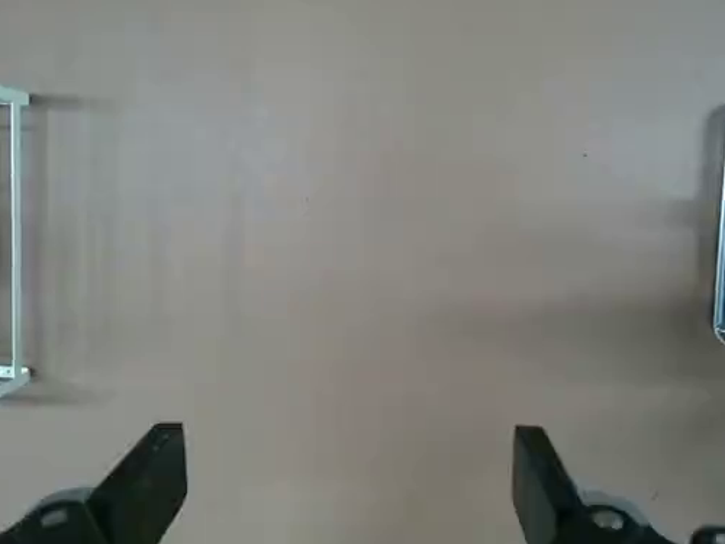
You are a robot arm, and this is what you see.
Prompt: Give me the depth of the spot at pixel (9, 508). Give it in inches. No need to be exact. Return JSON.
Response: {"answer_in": 26}

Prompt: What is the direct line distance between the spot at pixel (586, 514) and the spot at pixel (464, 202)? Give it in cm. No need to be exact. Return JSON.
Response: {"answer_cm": 52}

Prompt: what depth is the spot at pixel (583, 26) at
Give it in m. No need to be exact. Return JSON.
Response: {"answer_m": 0.57}

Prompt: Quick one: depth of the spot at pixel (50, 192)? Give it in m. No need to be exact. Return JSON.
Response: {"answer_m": 0.61}

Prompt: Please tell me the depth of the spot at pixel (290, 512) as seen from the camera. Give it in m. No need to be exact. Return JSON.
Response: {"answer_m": 0.65}

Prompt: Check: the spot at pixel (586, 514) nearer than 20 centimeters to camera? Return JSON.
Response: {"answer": true}

